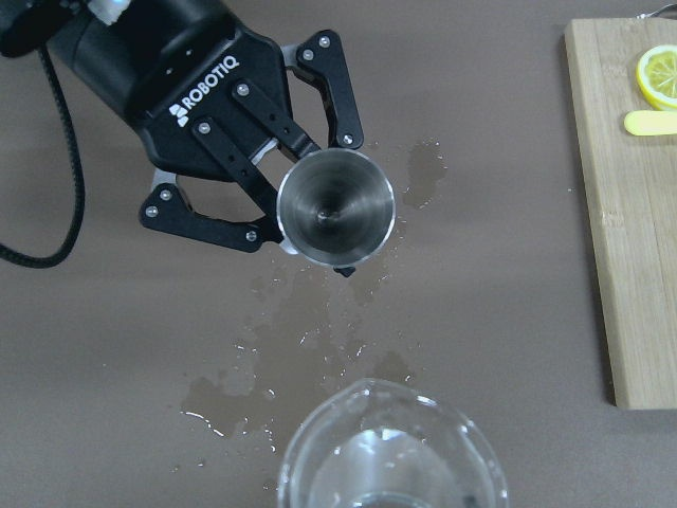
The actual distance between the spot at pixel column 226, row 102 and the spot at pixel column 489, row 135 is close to 10.8 in.
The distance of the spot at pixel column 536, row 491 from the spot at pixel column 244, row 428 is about 8.8 in.
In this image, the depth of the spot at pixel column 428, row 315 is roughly 15.5 in.
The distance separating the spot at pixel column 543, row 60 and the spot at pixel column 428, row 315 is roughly 10.1 in.
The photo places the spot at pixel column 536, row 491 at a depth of 14.3 in.
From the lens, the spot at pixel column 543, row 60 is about 17.5 in away.
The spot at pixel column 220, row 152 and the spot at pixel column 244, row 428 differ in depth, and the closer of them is the spot at pixel column 220, row 152.
